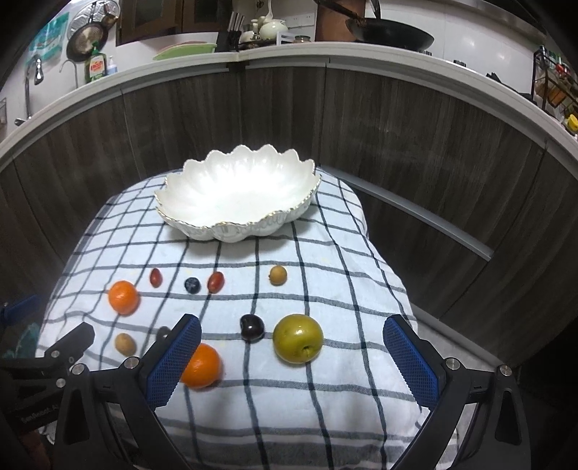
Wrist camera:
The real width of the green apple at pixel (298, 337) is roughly five centimetres.
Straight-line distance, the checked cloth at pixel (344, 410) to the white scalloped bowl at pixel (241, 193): forty centimetres.
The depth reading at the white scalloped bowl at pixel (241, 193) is forty-three centimetres.
